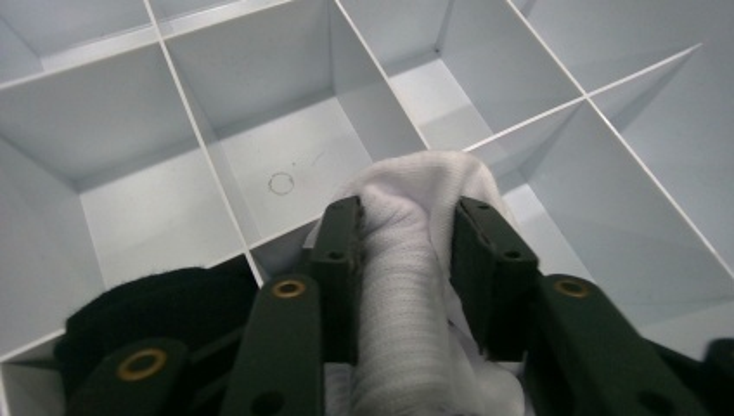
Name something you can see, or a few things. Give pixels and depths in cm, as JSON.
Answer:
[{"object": "rolled white sock", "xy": [407, 293], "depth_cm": 8.2}, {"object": "black sock", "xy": [163, 304], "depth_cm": 8.5}]

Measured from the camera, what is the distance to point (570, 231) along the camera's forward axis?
0.531ft

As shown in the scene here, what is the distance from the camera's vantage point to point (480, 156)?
128 mm

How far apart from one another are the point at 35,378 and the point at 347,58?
0.137m

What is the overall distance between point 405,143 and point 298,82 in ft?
0.230

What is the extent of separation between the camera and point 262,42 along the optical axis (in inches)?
5.64

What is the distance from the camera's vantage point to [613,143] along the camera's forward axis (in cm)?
12.7

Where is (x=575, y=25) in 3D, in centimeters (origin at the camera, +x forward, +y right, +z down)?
(18.4, 10.3, -9.0)

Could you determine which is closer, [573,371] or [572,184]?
[573,371]

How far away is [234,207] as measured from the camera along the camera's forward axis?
114 mm

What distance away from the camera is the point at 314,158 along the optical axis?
173 mm

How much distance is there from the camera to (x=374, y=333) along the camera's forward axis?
0.251 ft

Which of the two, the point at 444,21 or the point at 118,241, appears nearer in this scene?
the point at 118,241

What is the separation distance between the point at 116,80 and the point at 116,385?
0.385 ft

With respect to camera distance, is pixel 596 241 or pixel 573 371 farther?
pixel 596 241

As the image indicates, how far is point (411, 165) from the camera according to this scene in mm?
95

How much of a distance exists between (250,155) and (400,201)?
10.0 centimetres

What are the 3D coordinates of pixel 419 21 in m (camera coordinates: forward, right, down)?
(0.175, 0.024, -0.087)
